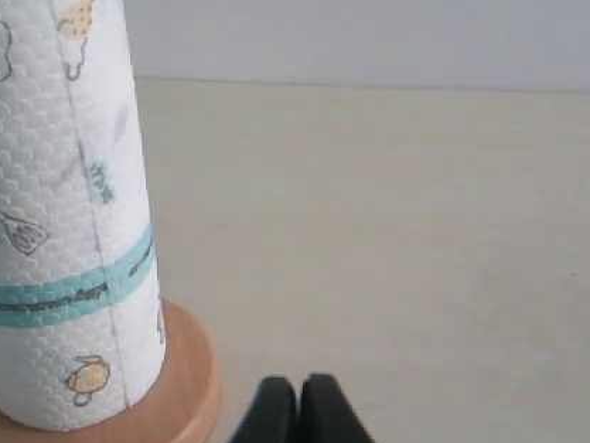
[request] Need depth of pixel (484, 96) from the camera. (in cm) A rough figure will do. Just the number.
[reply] 66
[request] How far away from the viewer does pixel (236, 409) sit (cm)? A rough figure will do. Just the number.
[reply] 34
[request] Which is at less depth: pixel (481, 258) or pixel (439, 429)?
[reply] pixel (439, 429)
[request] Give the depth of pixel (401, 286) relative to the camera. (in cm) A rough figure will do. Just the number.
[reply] 42
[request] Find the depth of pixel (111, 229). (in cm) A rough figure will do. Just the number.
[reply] 25
